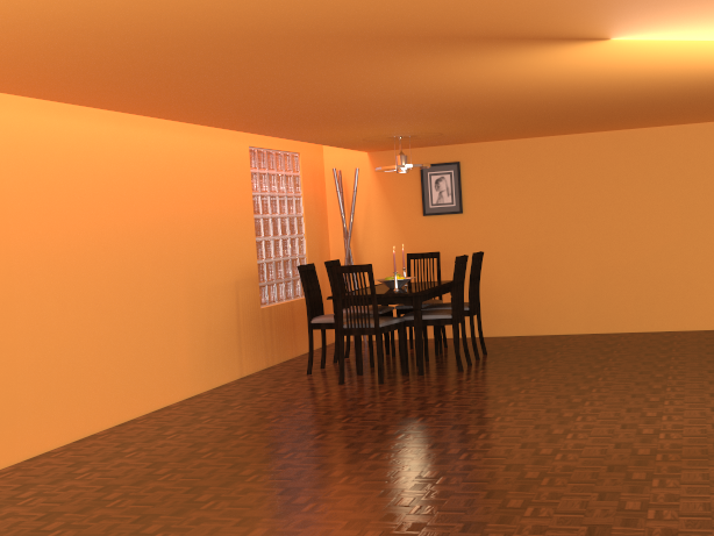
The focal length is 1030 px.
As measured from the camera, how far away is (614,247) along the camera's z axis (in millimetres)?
8751

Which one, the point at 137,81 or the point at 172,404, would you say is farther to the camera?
the point at 172,404

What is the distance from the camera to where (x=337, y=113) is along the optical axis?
19.9 feet

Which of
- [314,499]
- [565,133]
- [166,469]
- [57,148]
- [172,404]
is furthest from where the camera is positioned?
[565,133]

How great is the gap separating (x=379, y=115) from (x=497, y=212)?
9.70 feet

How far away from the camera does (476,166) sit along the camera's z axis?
9.08 m

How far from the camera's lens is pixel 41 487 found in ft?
14.8

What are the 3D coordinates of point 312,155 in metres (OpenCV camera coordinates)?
(-0.40, -1.00, 9.23)

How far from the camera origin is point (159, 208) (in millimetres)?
6560

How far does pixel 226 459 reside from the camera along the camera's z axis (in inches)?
190

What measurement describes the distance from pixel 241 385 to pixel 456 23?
4.15m

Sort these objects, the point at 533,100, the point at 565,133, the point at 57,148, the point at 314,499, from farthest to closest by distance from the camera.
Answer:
the point at 565,133 → the point at 533,100 → the point at 57,148 → the point at 314,499

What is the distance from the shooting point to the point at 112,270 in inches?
236

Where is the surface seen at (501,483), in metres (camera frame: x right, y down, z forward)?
(0.57, 0.85, 4.04)

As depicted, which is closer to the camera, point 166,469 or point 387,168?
point 166,469

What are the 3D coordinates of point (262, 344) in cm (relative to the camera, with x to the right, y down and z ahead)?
(-73, 59, 796)

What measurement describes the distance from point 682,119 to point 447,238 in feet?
7.46

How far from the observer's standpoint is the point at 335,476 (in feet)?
14.3

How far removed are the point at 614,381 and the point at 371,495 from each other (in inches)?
108

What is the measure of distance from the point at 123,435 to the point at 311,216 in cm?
387

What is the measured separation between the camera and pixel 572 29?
150 inches

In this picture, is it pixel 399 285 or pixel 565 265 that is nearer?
pixel 399 285

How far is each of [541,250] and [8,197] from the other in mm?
5057
